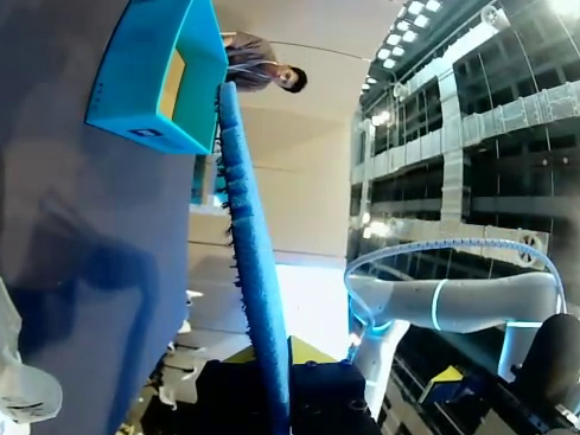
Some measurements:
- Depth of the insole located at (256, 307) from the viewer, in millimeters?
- ~65 mm
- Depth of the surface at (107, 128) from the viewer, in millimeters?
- ~330 mm
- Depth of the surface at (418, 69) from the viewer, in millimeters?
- ~4427 mm
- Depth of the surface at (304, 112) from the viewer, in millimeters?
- ~2603 mm
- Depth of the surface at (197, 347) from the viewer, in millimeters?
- ~1965 mm
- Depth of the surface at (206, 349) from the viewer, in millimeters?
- ~2009 mm
